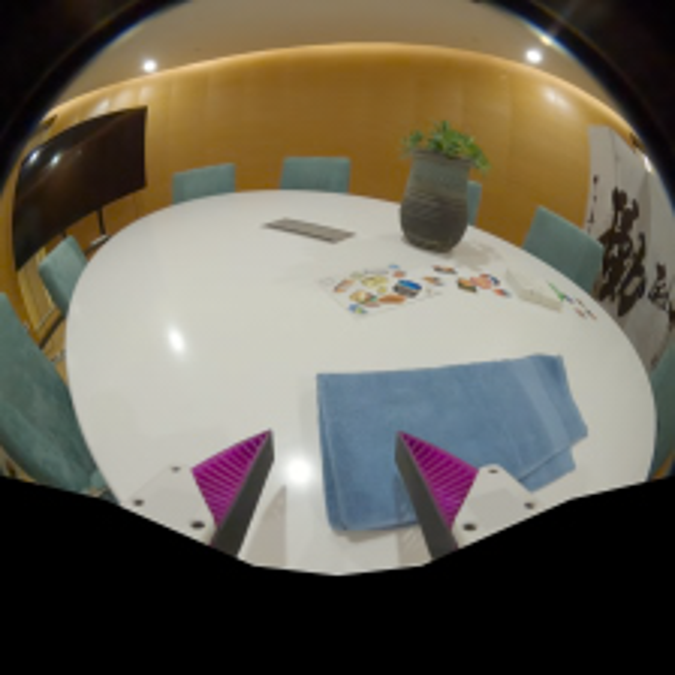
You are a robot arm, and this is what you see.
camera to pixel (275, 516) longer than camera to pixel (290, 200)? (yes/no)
no
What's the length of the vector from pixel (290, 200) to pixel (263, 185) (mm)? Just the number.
1984
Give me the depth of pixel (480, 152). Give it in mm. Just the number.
554
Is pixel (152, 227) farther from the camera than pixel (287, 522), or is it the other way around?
pixel (152, 227)
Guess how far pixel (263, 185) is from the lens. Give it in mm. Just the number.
2695
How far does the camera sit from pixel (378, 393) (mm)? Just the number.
284
